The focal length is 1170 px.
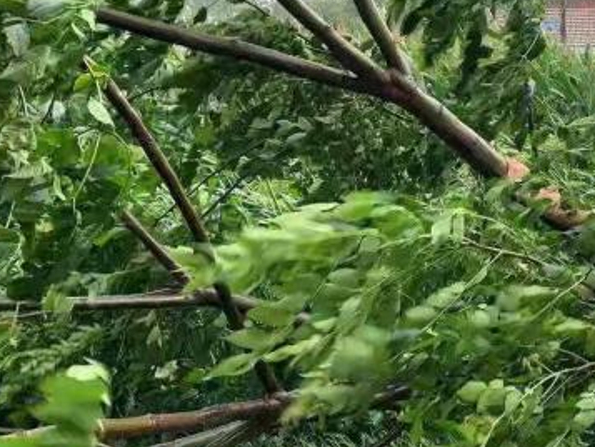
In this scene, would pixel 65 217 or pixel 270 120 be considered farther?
pixel 270 120

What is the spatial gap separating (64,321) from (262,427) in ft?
1.98

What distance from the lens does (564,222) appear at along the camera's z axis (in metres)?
2.98

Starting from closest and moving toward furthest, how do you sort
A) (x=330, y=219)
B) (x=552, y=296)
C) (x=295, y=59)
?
(x=330, y=219) → (x=552, y=296) → (x=295, y=59)

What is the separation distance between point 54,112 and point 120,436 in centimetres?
74

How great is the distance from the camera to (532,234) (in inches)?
113

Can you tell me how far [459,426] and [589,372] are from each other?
20.6 inches

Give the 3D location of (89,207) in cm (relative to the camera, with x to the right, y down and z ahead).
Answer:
(-41, -3, 237)

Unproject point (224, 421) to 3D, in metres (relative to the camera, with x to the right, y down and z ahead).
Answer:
(-0.18, 0.48, 2.88)

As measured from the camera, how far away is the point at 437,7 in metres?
3.10

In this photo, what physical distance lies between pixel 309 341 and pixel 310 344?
1 centimetres

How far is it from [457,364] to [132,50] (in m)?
1.20

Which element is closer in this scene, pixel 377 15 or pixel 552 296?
pixel 552 296

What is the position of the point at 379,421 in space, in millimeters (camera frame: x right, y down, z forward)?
(415, 1002, 5957)

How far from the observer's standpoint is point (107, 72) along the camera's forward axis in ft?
7.09

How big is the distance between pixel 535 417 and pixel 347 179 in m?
1.34

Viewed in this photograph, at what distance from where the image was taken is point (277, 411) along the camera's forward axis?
2.90 metres

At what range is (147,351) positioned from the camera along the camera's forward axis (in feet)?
10.7

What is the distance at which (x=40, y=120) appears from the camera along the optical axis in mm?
2089

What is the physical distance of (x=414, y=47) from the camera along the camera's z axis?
342cm

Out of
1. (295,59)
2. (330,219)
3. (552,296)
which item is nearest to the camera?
(330,219)

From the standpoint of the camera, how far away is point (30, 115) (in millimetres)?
2095
